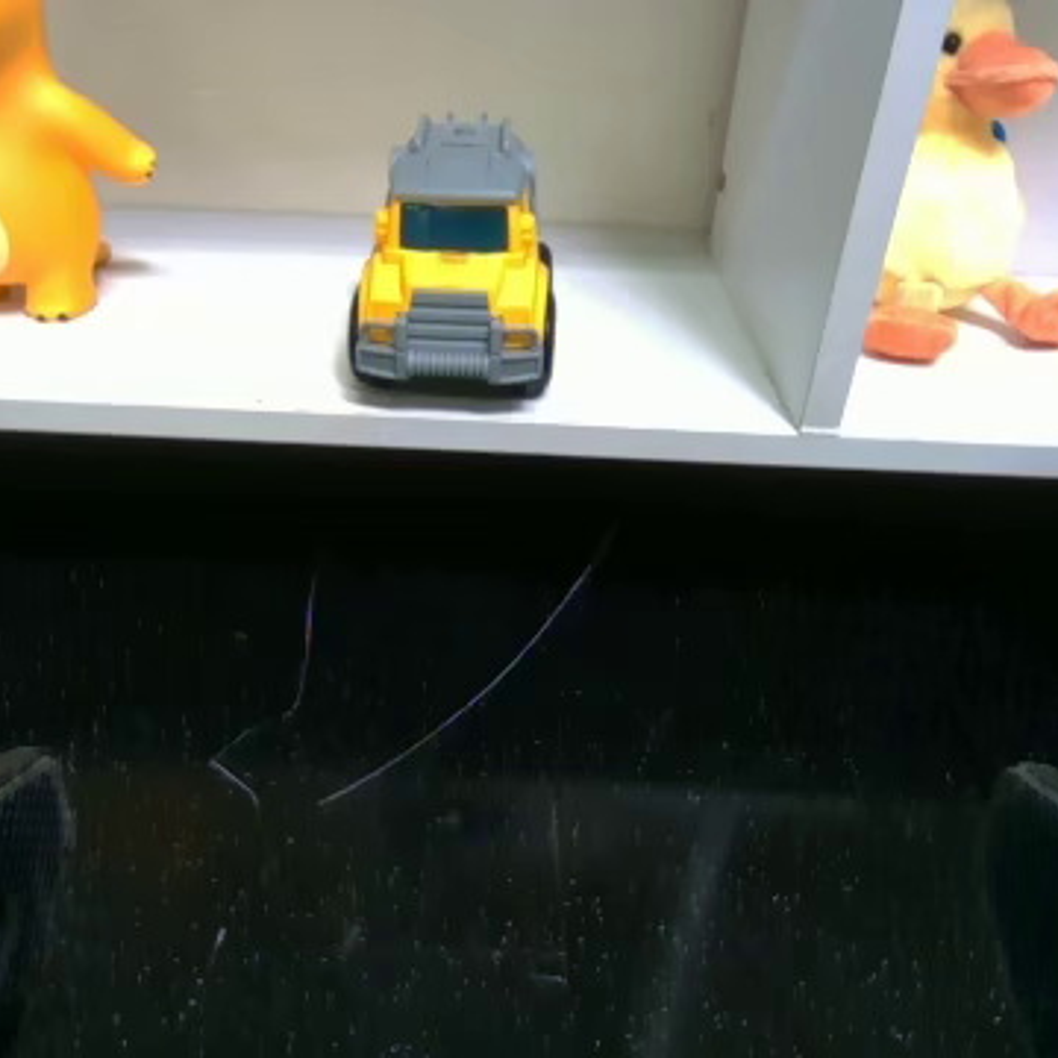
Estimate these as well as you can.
<question>If someone looked at this image through the back of the sheet, on which side of the yellow duck plush at pixel (962, 204) would they see the yellow truck at pixel (451, 307), left or right?
A. right
B. left</question>
<answer>A.</answer>
<question>If a plate must go to the left of both the yellow duck plush at pixel (962, 204) and the yellow truck at pixel (451, 307) in the image, which one must it go beside, the yellow duck plush at pixel (962, 204) or the yellow truck at pixel (451, 307)?
A. the yellow truck
B. the yellow duck plush</question>
<answer>A.</answer>
